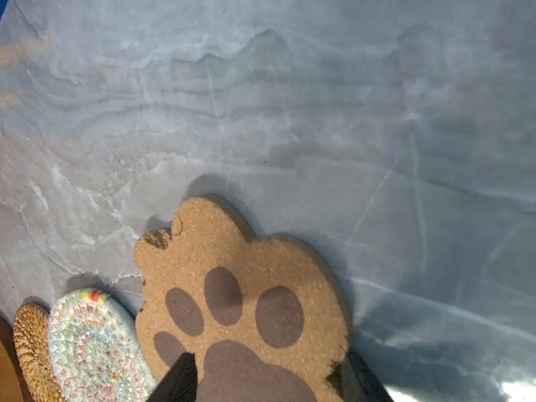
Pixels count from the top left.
Q1. By how much should the gripper move forward to bring its tips level with the paw-print coaster at pixel <246, 304>?
A1. 1.9cm

Q2. Work out how much the end effector should move sideways and vertically to point at the paw-print coaster at pixel <246, 304>.
A2. 0.9cm left, 0.9cm up

